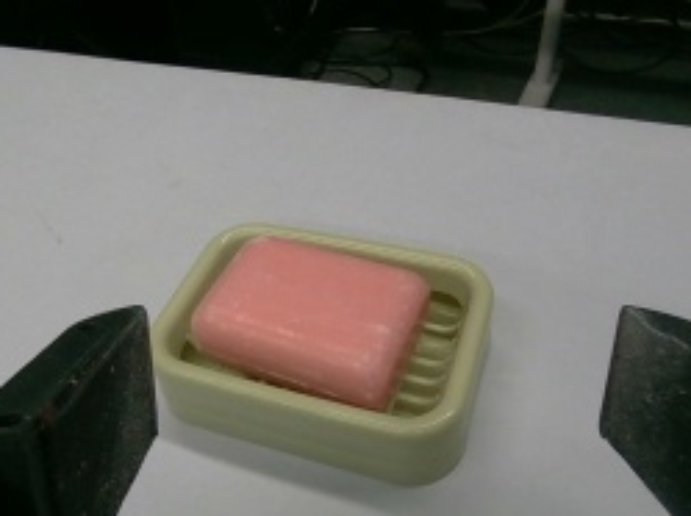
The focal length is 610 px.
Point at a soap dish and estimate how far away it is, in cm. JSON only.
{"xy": [398, 445], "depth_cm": 19.7}
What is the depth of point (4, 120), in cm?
41.3
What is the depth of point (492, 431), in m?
0.225
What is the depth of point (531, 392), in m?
0.233
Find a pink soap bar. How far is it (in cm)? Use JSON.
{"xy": [306, 314], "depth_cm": 21.1}
